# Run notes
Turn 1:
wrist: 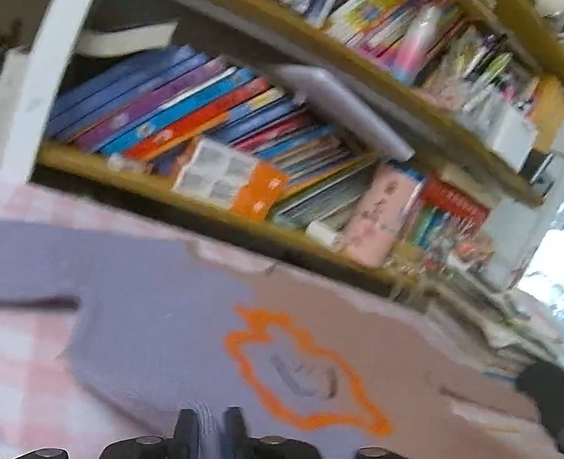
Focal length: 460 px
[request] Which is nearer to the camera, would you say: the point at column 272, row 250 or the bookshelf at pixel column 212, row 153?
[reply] bookshelf at pixel column 212, row 153
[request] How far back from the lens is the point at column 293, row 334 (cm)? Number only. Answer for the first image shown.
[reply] 44.4
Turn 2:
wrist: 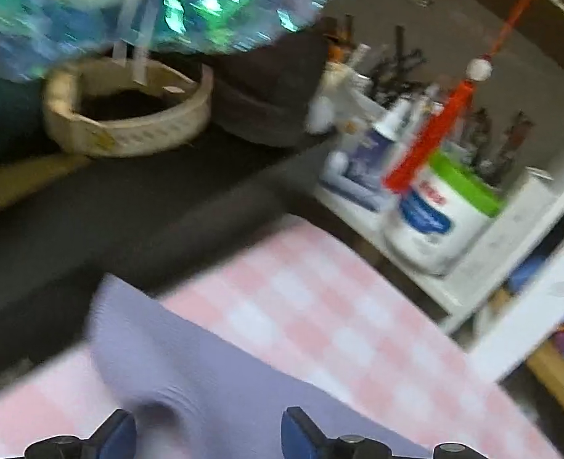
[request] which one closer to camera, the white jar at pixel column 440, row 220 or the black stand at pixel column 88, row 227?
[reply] black stand
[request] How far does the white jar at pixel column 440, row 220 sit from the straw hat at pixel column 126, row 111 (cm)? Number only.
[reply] 28.8
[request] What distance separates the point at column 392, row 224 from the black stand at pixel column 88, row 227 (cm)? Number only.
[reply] 30.8
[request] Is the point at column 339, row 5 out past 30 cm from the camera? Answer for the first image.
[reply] Yes.
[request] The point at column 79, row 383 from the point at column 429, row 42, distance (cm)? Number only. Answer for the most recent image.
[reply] 60.0
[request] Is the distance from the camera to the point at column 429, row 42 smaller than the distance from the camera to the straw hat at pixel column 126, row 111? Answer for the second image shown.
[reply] No.
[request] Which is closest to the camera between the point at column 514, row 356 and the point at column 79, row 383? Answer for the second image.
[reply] point at column 79, row 383
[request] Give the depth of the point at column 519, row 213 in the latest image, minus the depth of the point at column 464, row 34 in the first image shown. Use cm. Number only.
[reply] -35.7
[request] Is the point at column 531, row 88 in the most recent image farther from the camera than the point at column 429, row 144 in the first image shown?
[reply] No.
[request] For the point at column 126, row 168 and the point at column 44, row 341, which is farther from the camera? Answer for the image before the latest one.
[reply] point at column 126, row 168
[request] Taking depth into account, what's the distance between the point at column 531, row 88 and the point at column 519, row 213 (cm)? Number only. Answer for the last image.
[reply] 24.7
